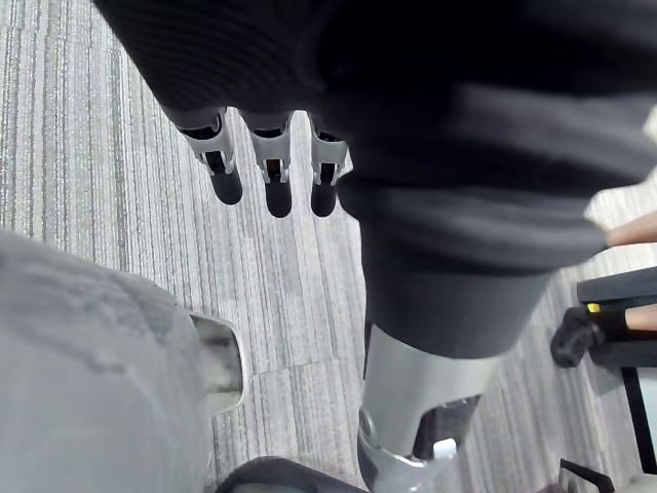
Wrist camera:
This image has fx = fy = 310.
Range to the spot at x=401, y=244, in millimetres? 64 mm
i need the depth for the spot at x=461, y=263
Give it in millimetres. 61 mm
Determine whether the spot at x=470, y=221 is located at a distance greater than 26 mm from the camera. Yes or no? yes
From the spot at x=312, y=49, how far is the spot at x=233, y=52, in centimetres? 1.7 cm
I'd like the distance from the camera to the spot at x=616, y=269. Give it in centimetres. 102.7 cm
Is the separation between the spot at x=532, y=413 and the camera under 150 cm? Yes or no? yes
